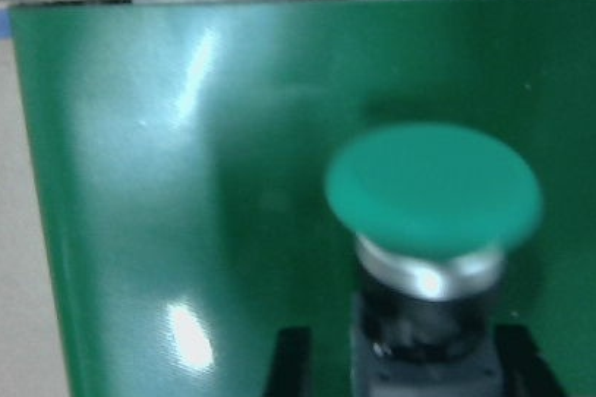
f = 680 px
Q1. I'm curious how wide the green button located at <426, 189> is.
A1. The green button located at <426, 189>: about 3.9 cm.

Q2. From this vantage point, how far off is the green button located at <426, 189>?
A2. It's about 12.3 cm away.

